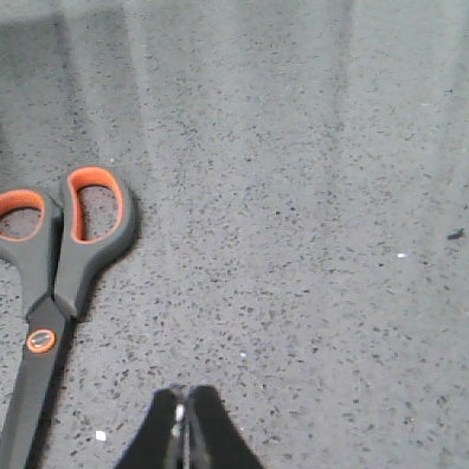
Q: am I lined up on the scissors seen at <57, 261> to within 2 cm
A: no
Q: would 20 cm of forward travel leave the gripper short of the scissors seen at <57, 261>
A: no
